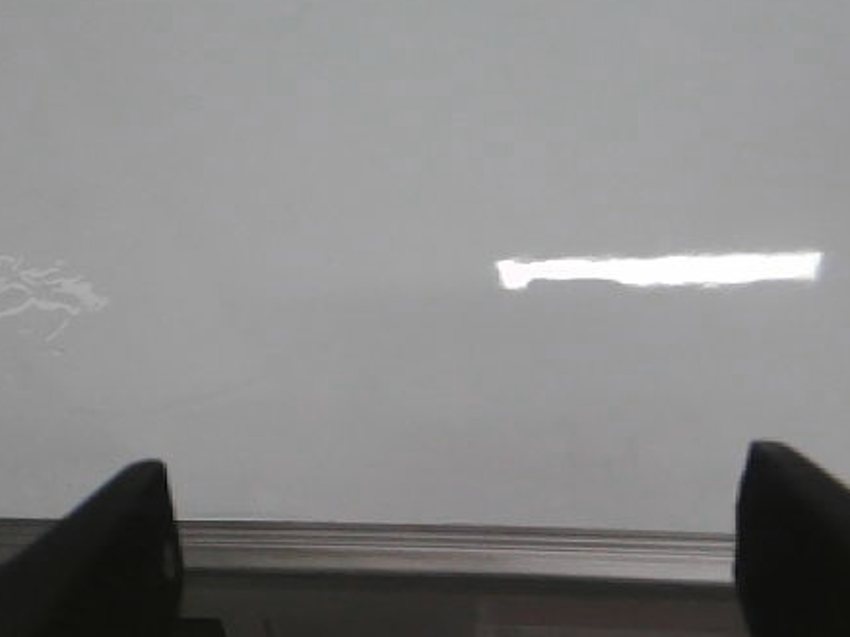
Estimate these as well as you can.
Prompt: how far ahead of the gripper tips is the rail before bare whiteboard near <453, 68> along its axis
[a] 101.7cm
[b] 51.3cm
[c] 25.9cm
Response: c

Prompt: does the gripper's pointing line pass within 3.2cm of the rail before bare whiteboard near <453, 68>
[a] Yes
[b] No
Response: a

